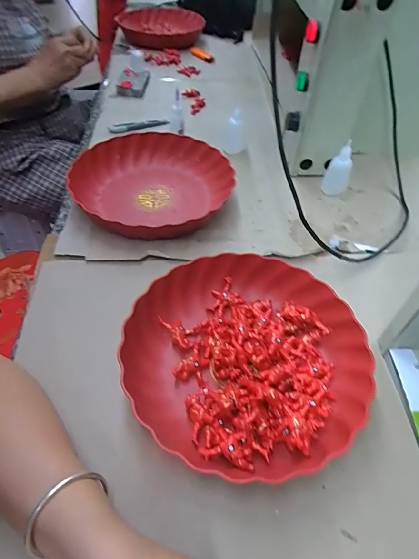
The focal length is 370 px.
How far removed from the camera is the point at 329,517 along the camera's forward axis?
0.315 meters

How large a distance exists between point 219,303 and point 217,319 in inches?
1.04

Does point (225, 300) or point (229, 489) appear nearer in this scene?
point (229, 489)

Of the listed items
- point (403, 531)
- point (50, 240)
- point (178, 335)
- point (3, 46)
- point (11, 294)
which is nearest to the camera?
point (403, 531)

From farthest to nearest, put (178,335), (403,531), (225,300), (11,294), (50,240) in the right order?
1. (11,294)
2. (50,240)
3. (225,300)
4. (178,335)
5. (403,531)

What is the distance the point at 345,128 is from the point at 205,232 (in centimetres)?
30.2

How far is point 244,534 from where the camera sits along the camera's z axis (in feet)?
1.008

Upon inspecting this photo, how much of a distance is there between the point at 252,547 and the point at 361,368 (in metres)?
0.185

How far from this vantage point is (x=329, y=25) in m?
0.509

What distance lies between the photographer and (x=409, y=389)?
14.75 inches

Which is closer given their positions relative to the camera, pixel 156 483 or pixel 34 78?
pixel 156 483

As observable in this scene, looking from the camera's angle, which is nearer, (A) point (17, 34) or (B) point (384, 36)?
(B) point (384, 36)

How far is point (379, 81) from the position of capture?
567 millimetres

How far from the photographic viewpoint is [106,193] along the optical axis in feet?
1.941

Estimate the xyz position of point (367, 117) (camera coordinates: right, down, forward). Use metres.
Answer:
(0.260, -0.267, 0.608)

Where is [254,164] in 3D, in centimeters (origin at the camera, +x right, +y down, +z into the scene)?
(8.4, -21.4, 68.4)

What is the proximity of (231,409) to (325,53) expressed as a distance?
50.3cm

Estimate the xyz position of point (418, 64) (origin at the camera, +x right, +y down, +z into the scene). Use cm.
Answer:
(32.2, -33.1, 56.7)

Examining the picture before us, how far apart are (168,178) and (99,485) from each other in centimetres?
49.7

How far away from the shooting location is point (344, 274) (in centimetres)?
50.8

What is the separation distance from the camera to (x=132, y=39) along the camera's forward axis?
2.782 ft

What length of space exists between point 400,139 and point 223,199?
366 mm

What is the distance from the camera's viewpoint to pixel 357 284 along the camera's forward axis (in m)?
0.509
